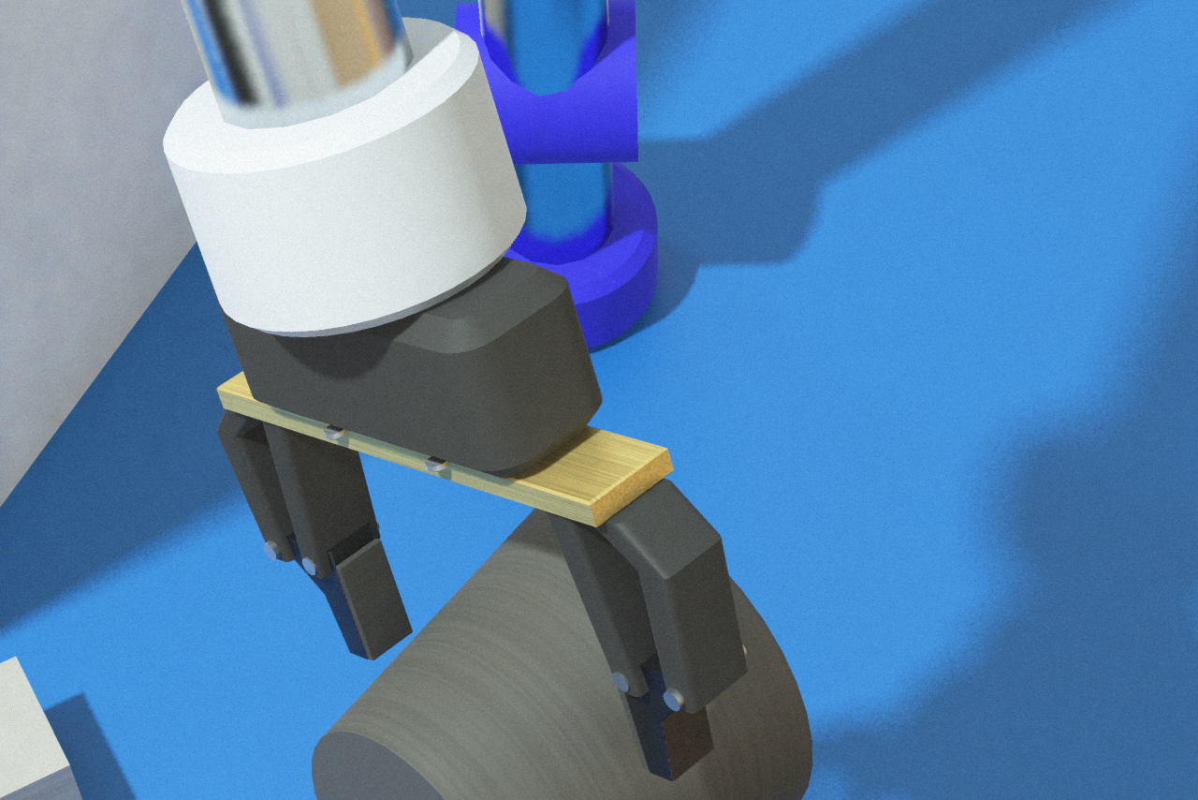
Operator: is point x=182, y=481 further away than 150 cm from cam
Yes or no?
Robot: no
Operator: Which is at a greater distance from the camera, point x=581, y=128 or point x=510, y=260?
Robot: point x=581, y=128
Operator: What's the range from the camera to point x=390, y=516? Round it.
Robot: approximately 99 cm
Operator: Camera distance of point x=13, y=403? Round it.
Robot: approximately 97 cm
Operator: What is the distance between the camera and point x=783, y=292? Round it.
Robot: approximately 103 cm
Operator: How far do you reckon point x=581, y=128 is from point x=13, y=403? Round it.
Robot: approximately 21 cm
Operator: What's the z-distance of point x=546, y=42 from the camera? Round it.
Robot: approximately 91 cm
